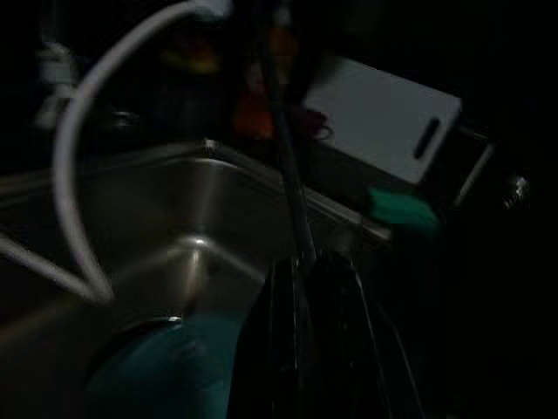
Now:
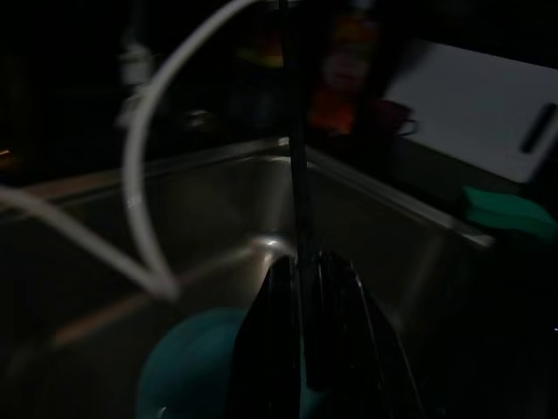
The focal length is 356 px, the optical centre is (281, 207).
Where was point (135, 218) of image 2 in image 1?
[69, 223]
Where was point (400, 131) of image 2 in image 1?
[316, 136]
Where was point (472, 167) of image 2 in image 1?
[377, 170]
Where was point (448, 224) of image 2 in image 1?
[357, 221]
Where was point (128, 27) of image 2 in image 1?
[48, 25]
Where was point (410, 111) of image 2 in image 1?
[325, 118]
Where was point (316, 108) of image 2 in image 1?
[240, 113]
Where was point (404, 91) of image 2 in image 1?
[320, 100]
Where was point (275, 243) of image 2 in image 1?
[203, 241]
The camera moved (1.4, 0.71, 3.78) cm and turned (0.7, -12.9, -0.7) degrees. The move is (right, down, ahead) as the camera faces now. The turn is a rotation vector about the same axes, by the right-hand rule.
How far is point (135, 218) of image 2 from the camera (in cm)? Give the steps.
Match in image 1: (69, 223)
Lens distortion: small
Corrected for the turn = (69, 223) rotated by (-0.7, 12.9, 0.7) degrees = (166, 224)
Disparity in x = 166 − 135 = 31 px
Pixels from centre = 166 − 281 = -115 px
Depth = (focal length × move right − pixels from centre × move ahead) / disparity = (356 × 1.4 − (-115) × 3.78) / 31 = (498.4 − (-434.7)) / 31 = 933.1 / 31 = 30.1 cm
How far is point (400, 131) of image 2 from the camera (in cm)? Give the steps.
Match in image 1: (316, 136)
Lens distortion: small
Corrected for the turn = (316, 136) rotated by (-0.7, 12.9, 0.7) degrees = (401, 138)
Disparity in y = 138 − 131 = 7 px, too small to triangulate
Depth by eye ≈ 66.2 cm
